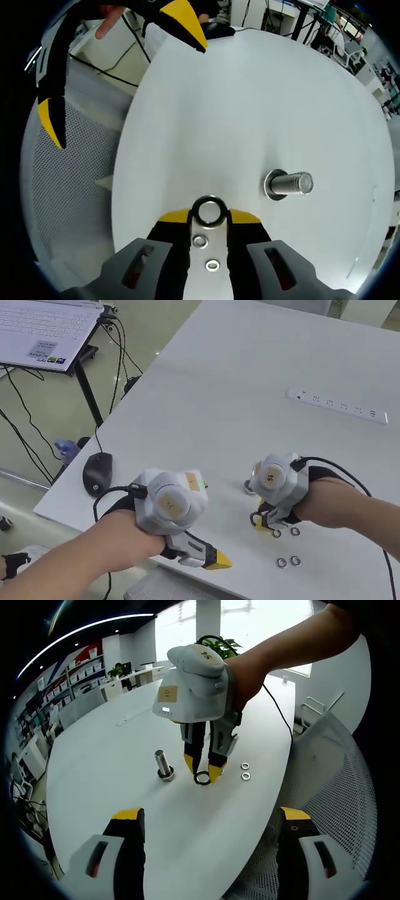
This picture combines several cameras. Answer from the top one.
### Where along the depth axis is the large bolt at <287, 184>, counting from the camera in millimeters?
91mm

### Find out if the large washer at <208, 200> is farther than 54mm from the camera
yes

### i need the depth for pixel <144, 128>
(Unit: millimeters)
169mm

### Pick the nearer of pixel <271, 118> and pixel <155, 220>.
pixel <155, 220>

### Identify whichever of pixel <287, 251> and pixel <256, 55> lies farther from the camera.
pixel <256, 55>

### Find the distance between pixel <203, 195> and the camera. (Unit: millimeters)
141mm

### Please tell me the depth of pixel <297, 88> as seen from the camera. (Unit: millimeters)
171mm

